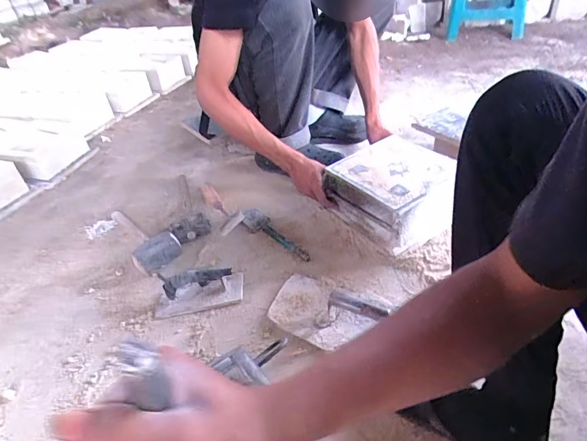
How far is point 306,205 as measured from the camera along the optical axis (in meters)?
0.993

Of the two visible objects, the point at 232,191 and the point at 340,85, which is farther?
the point at 340,85

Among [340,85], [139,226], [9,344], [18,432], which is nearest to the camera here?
[18,432]

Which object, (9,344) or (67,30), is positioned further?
(67,30)

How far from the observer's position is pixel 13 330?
807 mm

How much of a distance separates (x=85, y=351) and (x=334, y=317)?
47.1 centimetres

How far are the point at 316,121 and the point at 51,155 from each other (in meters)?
0.837

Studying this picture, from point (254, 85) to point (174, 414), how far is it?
2.499 ft

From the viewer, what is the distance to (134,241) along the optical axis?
0.975m

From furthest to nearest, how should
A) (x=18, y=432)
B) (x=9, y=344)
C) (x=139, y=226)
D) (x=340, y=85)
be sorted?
(x=340, y=85)
(x=139, y=226)
(x=9, y=344)
(x=18, y=432)

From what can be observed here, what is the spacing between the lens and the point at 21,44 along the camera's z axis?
1836 millimetres

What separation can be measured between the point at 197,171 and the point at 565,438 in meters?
1.008

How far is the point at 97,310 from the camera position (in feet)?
2.714

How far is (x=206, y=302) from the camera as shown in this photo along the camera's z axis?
79.1 centimetres

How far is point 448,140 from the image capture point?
39.89 inches

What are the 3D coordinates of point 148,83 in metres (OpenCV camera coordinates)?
(-0.599, -0.566, 1.637)

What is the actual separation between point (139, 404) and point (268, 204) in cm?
81.8

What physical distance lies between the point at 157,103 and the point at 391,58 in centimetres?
121.9

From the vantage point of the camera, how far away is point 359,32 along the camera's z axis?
3.453 feet

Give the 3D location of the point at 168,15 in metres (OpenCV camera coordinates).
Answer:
(-0.769, -1.264, 2.448)

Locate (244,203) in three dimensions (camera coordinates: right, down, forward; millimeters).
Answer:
(-129, -44, 1037)

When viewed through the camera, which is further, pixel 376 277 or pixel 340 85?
pixel 340 85

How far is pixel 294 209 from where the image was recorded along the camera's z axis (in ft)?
3.255
